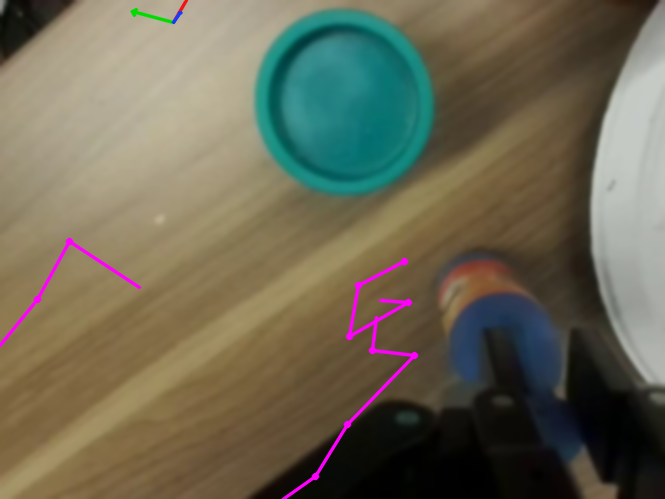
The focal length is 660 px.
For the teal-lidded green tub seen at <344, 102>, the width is 5.0 centimeters.
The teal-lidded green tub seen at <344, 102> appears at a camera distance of 19.3 centimeters.
